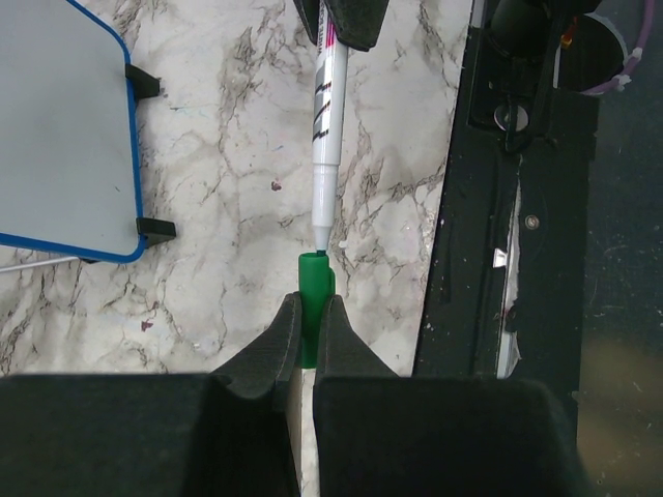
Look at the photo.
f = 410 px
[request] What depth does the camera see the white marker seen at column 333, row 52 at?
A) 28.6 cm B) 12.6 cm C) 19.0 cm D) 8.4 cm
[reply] B) 12.6 cm
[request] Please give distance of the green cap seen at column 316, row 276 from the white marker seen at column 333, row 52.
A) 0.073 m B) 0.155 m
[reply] A) 0.073 m
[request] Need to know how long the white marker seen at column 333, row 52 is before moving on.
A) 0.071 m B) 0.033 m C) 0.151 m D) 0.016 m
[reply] A) 0.071 m
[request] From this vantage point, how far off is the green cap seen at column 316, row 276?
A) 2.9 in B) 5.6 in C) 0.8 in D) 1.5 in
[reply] B) 5.6 in
